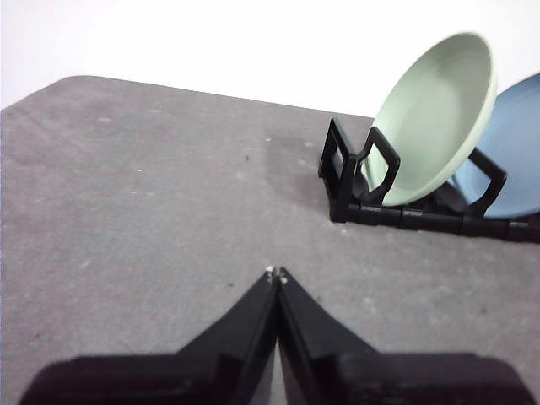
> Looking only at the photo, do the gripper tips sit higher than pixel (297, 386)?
yes
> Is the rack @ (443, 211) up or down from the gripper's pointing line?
down
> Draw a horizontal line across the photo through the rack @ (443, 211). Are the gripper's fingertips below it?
yes
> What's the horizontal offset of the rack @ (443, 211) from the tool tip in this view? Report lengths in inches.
right 7.6 in
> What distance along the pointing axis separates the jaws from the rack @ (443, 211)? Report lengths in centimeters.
around 29.7 cm
